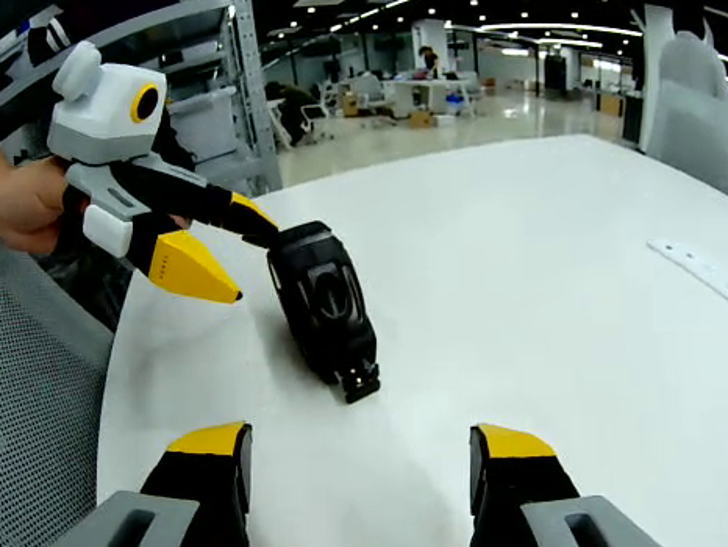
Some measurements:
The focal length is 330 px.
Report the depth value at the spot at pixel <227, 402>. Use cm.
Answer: That's 20.6cm.
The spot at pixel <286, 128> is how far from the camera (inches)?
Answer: Looks like 163.1in.
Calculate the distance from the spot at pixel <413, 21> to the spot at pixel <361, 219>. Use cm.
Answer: Roughly 639.6cm in a straight line.
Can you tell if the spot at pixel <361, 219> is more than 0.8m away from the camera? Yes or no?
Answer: no
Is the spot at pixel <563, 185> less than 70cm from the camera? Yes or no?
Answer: yes
